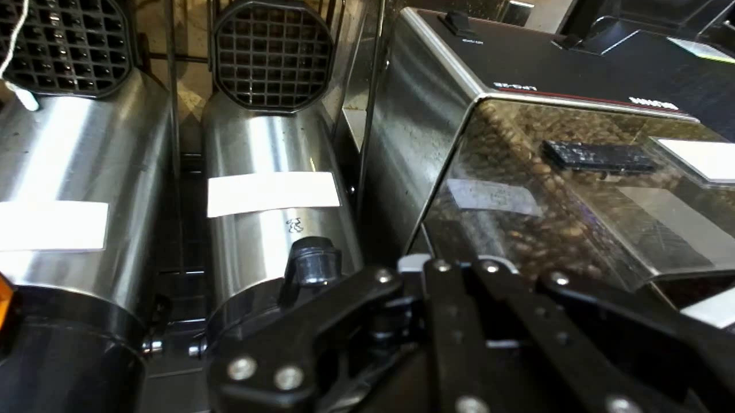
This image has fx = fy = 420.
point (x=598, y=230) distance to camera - 18.1 cm.
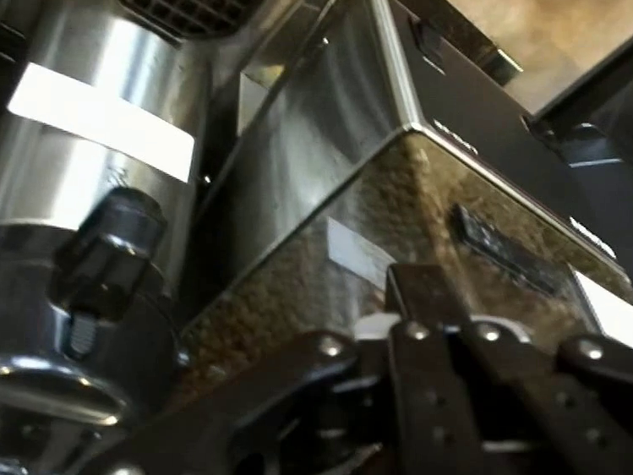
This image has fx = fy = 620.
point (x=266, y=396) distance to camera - 9.7 cm.
